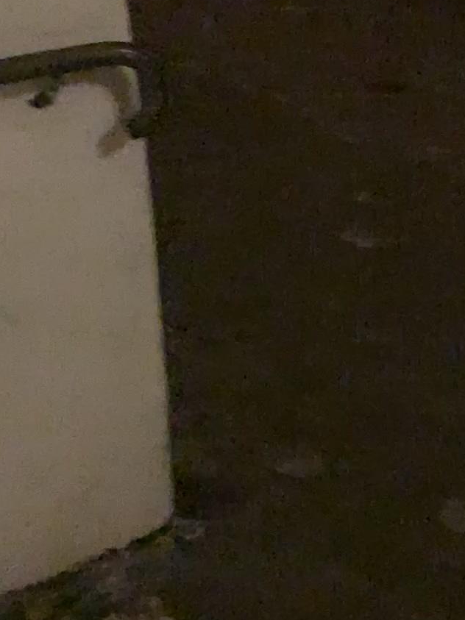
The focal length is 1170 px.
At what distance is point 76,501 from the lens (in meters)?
1.96

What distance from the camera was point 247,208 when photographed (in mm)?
3434

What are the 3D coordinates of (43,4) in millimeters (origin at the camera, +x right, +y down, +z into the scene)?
(-260, -420, 1611)

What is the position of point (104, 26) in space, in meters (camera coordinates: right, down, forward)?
(-0.18, -0.40, 1.65)

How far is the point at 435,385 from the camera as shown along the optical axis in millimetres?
2479

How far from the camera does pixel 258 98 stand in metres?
4.49

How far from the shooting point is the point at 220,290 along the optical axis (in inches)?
115

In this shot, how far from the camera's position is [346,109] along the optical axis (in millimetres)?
4340

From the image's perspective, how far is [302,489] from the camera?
7.09 feet

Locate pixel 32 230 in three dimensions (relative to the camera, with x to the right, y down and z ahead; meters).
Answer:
(-0.30, -0.12, 1.74)

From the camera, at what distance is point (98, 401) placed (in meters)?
1.91

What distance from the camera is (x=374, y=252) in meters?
3.13
